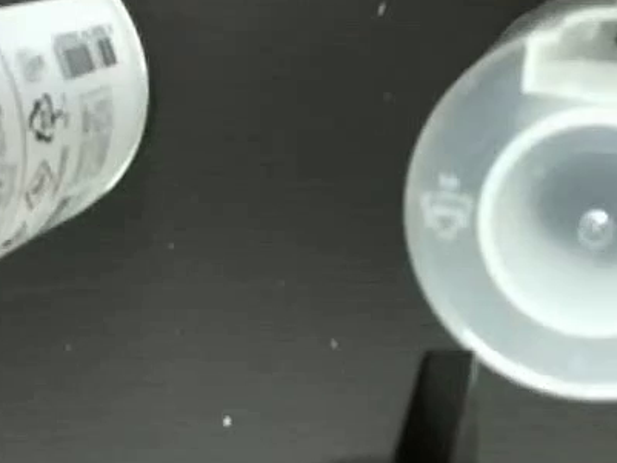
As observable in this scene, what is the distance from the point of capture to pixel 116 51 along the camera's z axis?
0.219 m

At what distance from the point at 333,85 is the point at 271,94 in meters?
0.012

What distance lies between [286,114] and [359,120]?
0.047 ft

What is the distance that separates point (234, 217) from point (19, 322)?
0.177 feet

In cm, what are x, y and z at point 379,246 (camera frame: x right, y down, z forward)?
(1.4, 0.3, 23.1)

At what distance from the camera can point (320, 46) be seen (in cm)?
22.2

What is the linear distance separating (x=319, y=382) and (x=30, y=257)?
0.064 m

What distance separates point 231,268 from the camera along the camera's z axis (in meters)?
0.241

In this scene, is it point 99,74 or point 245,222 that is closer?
point 99,74

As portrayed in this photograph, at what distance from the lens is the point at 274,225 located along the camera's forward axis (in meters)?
0.235

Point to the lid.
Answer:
(597,219)

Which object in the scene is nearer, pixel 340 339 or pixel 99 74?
pixel 99 74

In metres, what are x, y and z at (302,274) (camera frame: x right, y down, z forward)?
(-0.001, 0.009, 0.237)

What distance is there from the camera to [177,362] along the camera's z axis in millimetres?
251

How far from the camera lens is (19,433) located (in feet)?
0.875

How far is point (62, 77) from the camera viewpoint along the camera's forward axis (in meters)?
0.200

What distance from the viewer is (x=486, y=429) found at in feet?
0.775
